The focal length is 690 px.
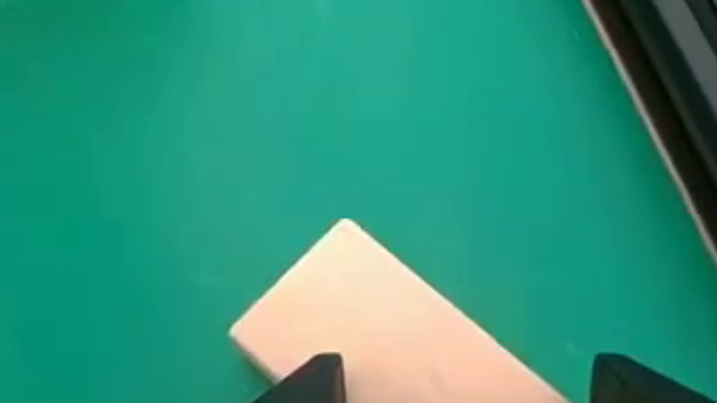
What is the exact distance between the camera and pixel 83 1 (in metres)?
0.158

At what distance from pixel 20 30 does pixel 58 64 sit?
0.042ft

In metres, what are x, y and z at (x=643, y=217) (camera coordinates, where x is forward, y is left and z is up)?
(0.135, -0.057, -0.003)

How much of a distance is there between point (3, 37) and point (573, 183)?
0.124 metres

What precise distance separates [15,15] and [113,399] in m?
0.088

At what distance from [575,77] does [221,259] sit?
0.276 feet

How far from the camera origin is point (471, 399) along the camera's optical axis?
0.107 metres

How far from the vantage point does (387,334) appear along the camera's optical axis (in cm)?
11.2

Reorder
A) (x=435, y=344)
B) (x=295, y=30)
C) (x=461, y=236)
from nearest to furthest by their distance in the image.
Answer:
(x=435, y=344)
(x=461, y=236)
(x=295, y=30)

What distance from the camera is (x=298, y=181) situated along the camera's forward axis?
0.455 ft

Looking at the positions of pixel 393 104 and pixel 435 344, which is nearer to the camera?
pixel 435 344

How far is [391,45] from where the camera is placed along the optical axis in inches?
6.04

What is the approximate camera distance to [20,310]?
127 mm

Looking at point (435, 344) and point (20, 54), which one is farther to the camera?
point (20, 54)

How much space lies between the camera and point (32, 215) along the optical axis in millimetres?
135

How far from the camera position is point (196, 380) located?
4.76 inches

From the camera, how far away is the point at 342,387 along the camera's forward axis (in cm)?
9.9

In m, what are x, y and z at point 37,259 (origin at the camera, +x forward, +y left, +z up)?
(0.131, 0.060, -0.011)

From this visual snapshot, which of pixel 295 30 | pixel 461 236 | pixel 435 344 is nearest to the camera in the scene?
pixel 435 344

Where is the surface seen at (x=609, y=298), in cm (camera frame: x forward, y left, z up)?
(12.7, -4.8, -1.8)

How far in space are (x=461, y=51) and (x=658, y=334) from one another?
7.2cm

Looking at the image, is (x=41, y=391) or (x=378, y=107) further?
(x=378, y=107)

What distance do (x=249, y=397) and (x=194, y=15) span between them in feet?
0.279
